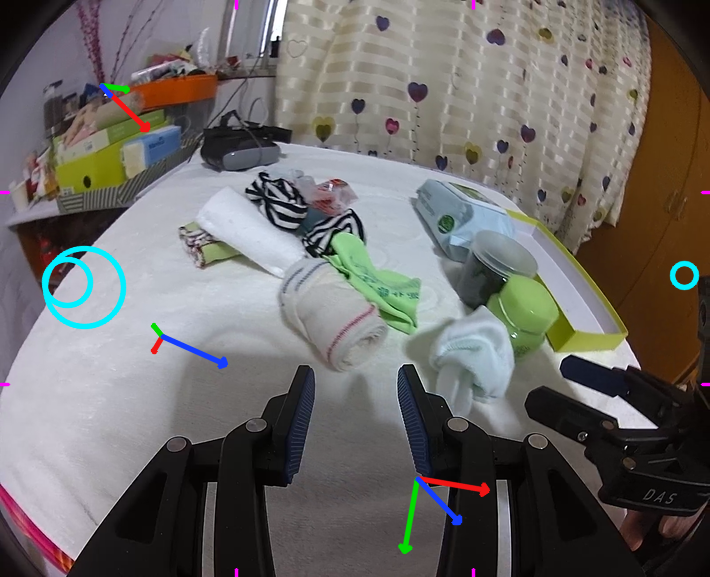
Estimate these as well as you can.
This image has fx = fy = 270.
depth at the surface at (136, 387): 0.132 metres
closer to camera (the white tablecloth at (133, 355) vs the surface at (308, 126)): the white tablecloth at (133, 355)
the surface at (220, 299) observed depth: 0.201 metres
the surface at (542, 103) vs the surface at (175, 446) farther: the surface at (542, 103)
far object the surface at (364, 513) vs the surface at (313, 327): the surface at (313, 327)
